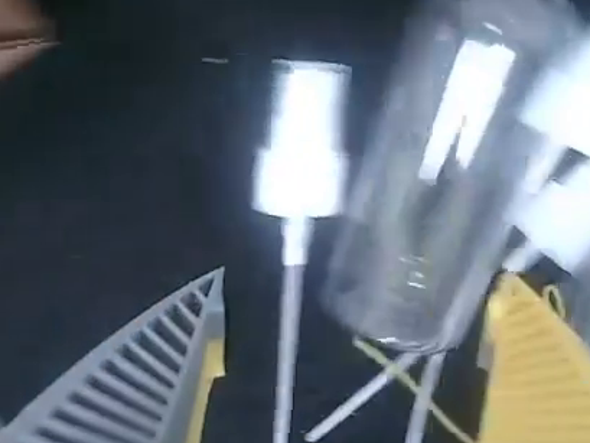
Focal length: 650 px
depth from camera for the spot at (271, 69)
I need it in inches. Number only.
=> 7.6
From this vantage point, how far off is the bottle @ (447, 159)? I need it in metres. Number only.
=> 0.189
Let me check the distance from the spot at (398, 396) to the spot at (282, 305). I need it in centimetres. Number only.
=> 5.2
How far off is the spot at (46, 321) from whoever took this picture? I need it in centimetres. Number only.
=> 21.8
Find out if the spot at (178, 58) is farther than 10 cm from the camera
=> Yep
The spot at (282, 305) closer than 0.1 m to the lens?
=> Nope
